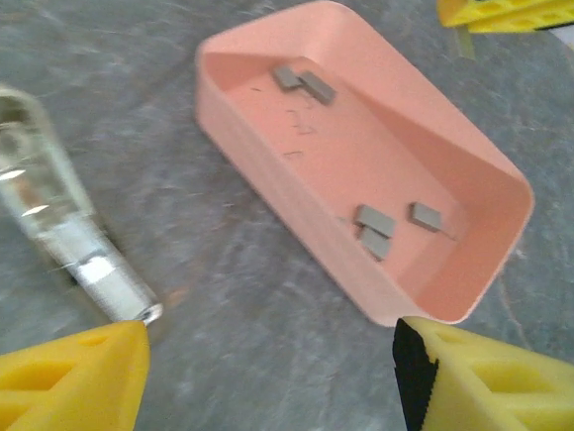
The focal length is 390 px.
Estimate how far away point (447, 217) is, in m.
0.254
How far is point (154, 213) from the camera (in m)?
0.192
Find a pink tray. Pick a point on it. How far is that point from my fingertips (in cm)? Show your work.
Where the fingertips would meet: pixel (270, 338), depth ≈ 9.4 cm
Pink tray: pixel (280, 183), depth ≈ 18.9 cm
Forward = object depth − fingertip depth = 18.9 − 9.4 = 9.5 cm
Right of the fingertips ≈ 0.6 cm
Down from the fingertips ≈ -4.0 cm
Distance = √(forward² + right² + down²) = √(9.5² + 0.6² + (-4.0)²) = 10.3 cm
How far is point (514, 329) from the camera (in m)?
0.231
